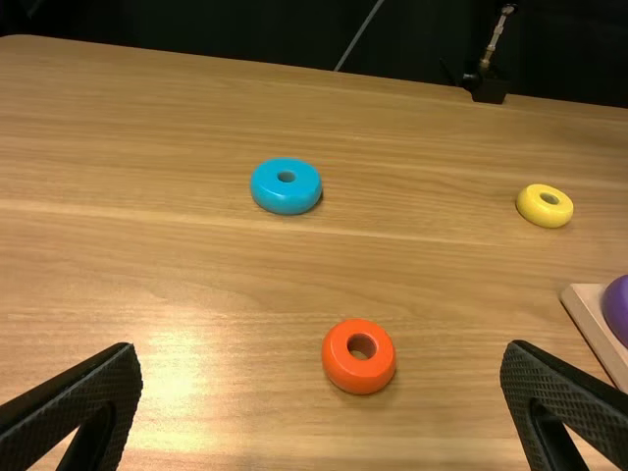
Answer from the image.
Please tell me whether pixel (512, 185) or pixel (381, 407) is farther from the camera.
pixel (512, 185)

Pixel (229, 188) closer than pixel (507, 42)? True or false?
true

What's the distance to pixel (591, 351) from the camera position? A rough figure will do.
10 inches

How far do you reckon pixel (229, 188) is from pixel (419, 20)? A rough figure will do.
19 inches

What is the distance between the camera and pixel (582, 140)? A rough figure will do.
20 inches

Please tell me the depth of pixel (419, 20) as seen from the camera. A rough figure will do.
24 inches

How far is pixel (507, 42) to pixel (381, 407)? A rough figure will do.
27 inches

